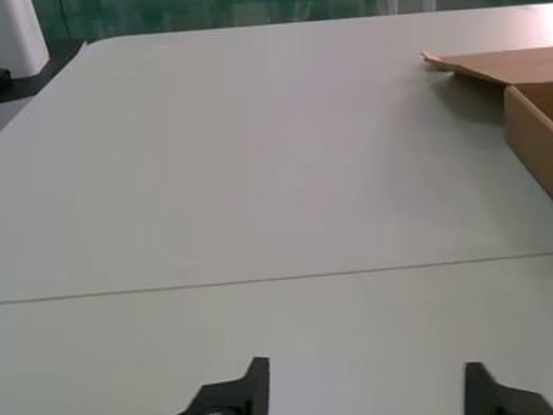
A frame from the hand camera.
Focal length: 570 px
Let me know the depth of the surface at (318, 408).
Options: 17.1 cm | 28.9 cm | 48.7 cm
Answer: 28.9 cm
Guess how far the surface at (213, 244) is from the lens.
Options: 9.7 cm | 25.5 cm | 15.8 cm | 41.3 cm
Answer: 41.3 cm
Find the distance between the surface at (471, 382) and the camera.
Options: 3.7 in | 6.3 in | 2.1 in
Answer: 6.3 in
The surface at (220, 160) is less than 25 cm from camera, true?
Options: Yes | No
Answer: No
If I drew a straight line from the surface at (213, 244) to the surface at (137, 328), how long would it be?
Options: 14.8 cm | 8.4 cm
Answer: 8.4 cm
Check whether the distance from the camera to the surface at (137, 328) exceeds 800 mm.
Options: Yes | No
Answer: No
